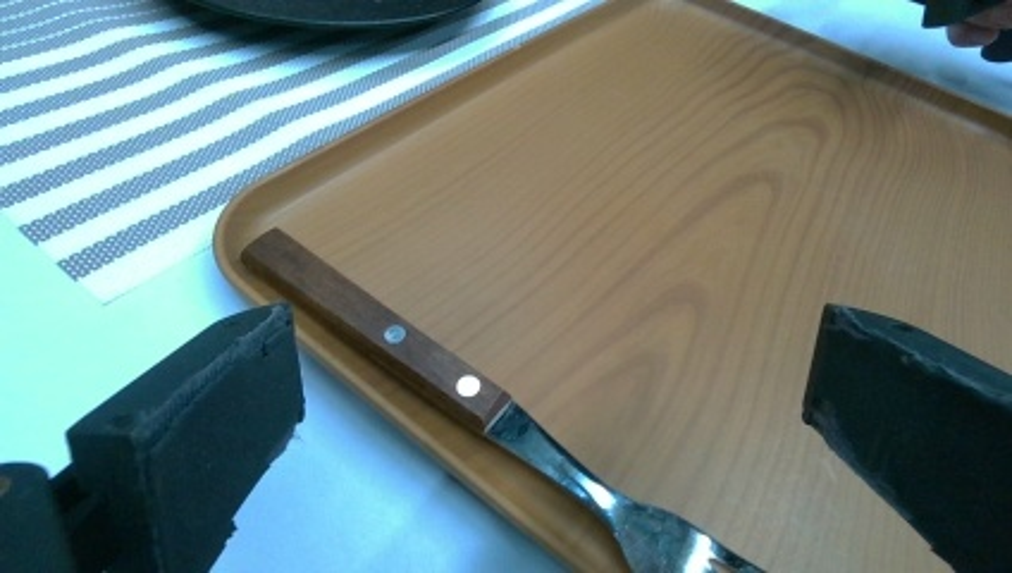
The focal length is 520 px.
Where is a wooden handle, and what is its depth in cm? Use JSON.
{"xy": [366, 325], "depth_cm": 15.0}
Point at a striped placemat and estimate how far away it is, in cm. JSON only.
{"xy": [170, 99], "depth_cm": 22.6}
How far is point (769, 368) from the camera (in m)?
0.174
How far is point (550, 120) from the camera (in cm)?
25.0
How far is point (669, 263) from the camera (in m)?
0.199
